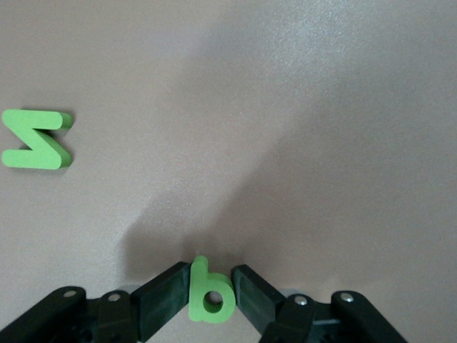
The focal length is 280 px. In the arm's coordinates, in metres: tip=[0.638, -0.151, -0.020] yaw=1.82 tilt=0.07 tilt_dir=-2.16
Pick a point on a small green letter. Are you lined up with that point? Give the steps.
Small green letter: at (209, 304)
Spot straight below the gripper: (213, 279)
Gap right in the image ≈ 0.000 m
Gap up in the image ≈ -0.006 m
Image right, in the arm's axes = (cos(yaw), sin(yaw)) = (cos(1.82), sin(1.82)) = (-0.247, 0.969)
Image up, in the arm's axes = (-sin(yaw), cos(yaw)) = (-0.969, -0.247)
Move = gap right × image right + gap up × image up = 0.000 × (-0.247, 0.969) + (-0.006) × (-0.969, -0.247) = (0.006, 0.001) m
Target = tip + move = (0.638, -0.151) + (0.006, 0.001) = (0.644, -0.150) m
Distance to move = √(0.006² + 0.001²) = 0.006 m
Lined up (within 0.02 m)? 0.006 < 0.02, so yes
